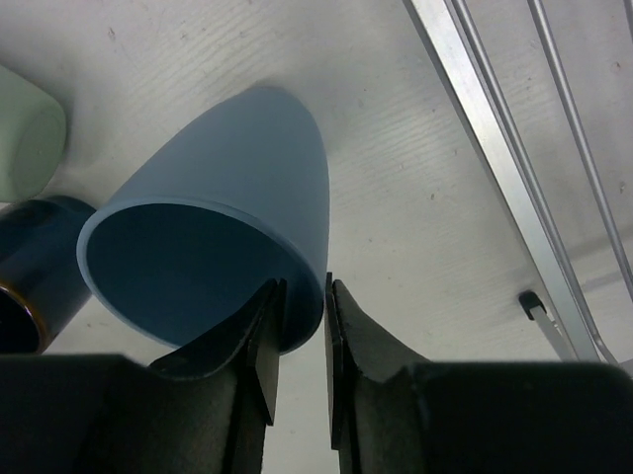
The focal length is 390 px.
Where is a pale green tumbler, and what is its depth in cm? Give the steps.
Pixel: (32, 116)
Edge pixels: (33, 85), (33, 196)
Apparent size = 196 − 85 = 111 px
True size ≈ 5.3 cm
Depth = focal length × true size ÷ apparent size = 390 × 5.3 ÷ 111 = 18.6 cm
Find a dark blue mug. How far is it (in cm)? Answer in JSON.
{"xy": [45, 290], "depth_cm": 17.7}
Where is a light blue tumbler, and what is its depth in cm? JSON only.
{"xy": [156, 249], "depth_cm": 15.3}
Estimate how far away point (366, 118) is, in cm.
19.5
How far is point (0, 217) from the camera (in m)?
0.19
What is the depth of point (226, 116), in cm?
14.2
